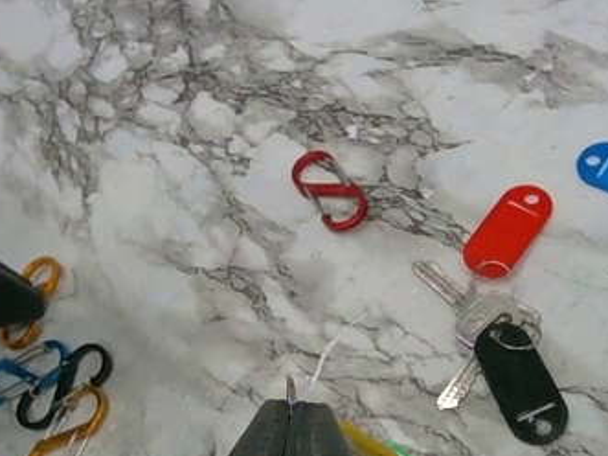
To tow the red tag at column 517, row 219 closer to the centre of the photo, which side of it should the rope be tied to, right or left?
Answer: left
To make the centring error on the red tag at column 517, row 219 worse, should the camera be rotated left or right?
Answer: left
